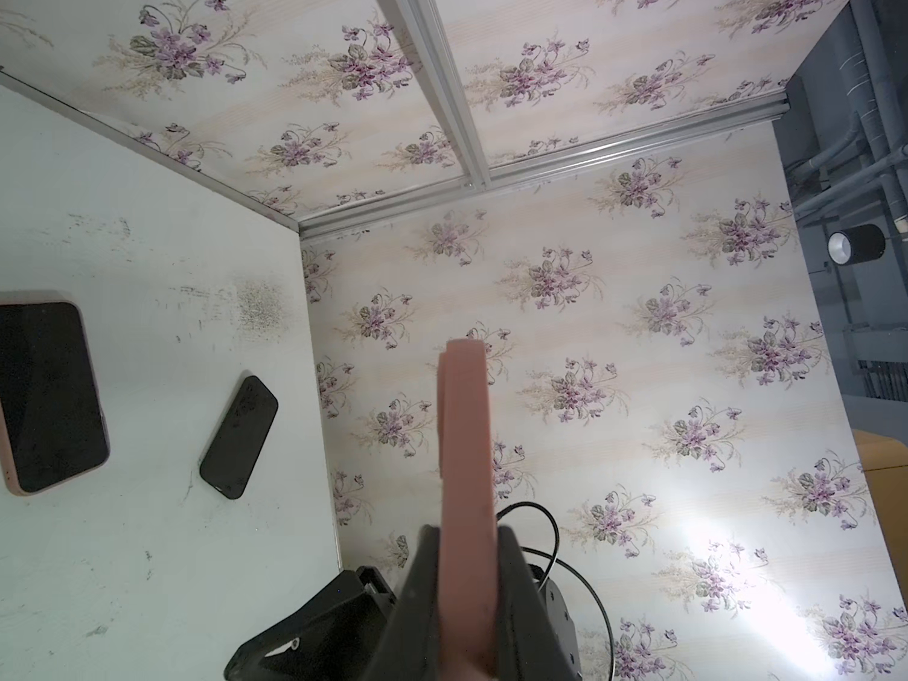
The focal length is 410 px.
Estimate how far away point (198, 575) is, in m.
0.473
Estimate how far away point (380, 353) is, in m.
0.868
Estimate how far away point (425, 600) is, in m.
0.071
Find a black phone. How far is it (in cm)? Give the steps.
Pixel: (233, 453)
Edge pixels: (219, 426), (262, 447)
Size in the image = √((262 − 219)² + (447 − 426)²) = 48 px
Physical size ≈ 6.9 cm
Depth = focal length × physical size / size in the image = 410 × 6.9 / 48 = 58.9 cm
